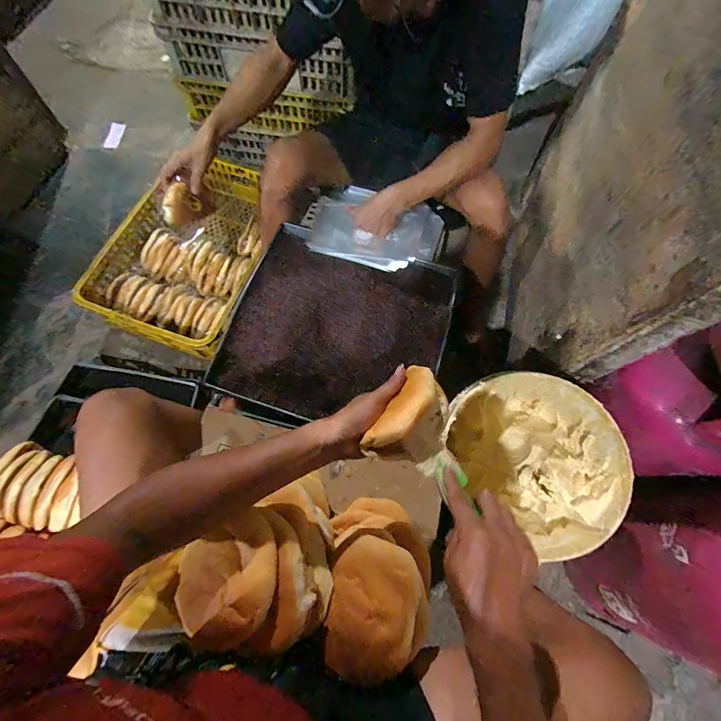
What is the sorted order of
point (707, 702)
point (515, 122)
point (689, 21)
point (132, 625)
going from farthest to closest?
point (515, 122) → point (707, 702) → point (689, 21) → point (132, 625)

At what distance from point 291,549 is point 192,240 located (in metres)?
0.991

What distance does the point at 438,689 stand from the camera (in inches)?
17.15

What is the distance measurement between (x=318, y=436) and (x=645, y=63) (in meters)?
0.924

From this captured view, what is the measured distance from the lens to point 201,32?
1014mm

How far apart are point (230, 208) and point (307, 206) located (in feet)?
1.567

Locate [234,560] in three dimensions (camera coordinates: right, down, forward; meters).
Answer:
(-0.146, 0.231, 0.407)

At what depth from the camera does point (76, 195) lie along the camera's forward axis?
1.367 meters

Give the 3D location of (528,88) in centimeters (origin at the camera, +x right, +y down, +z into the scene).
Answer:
(51.2, -82.7, 107.1)

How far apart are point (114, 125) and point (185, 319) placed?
0.982 m

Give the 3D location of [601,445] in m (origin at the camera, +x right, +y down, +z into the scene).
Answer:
(0.439, 0.154, 0.642)

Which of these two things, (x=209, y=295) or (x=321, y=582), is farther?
(x=209, y=295)

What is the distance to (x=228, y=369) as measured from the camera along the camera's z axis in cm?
73.6

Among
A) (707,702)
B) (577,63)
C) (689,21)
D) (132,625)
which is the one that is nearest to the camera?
(132,625)

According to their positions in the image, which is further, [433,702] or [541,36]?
[541,36]

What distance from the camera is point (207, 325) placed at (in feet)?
3.330

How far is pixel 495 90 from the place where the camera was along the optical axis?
737mm

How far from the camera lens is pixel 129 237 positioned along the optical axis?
1.069 meters

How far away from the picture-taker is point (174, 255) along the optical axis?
1.091 meters

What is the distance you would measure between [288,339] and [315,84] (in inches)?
34.35

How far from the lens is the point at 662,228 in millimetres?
517

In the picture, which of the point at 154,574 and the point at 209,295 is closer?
the point at 154,574

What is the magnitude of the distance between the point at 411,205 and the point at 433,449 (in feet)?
1.784
